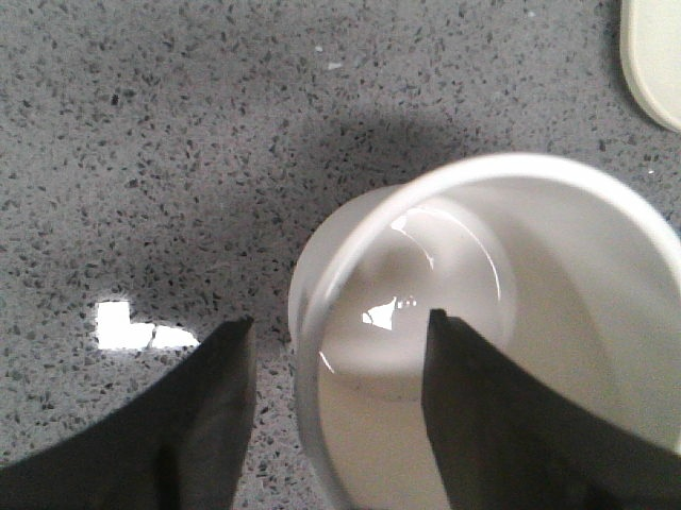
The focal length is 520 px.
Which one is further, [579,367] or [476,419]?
[579,367]

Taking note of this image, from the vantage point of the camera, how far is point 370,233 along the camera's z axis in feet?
0.350

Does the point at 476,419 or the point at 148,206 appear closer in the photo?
the point at 476,419

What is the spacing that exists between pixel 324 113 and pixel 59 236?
0.326ft

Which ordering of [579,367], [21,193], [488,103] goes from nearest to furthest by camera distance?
1. [579,367]
2. [21,193]
3. [488,103]

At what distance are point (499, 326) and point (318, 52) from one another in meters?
0.121

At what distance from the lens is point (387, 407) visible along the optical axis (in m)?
0.189

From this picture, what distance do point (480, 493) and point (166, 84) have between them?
0.155m

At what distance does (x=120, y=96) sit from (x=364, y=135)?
85 millimetres

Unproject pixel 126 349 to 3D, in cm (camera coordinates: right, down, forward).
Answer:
(-7.4, 4.0, 18.0)

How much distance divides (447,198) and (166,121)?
0.101 metres

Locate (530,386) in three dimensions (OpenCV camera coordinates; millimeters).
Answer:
(31, 25, 86)

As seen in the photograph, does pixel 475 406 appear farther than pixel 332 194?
No

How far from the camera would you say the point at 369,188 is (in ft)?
0.633

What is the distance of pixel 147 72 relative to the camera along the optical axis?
0.178 m

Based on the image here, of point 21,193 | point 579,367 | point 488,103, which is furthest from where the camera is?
point 488,103

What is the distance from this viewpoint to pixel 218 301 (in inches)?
7.28

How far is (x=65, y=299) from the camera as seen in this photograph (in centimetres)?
17.6

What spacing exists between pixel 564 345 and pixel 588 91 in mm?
105

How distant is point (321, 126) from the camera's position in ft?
0.620

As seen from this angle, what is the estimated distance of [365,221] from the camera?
0.351 feet

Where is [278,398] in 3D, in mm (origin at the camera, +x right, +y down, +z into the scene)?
(-23, 61, 190)

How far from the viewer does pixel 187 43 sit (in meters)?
0.180
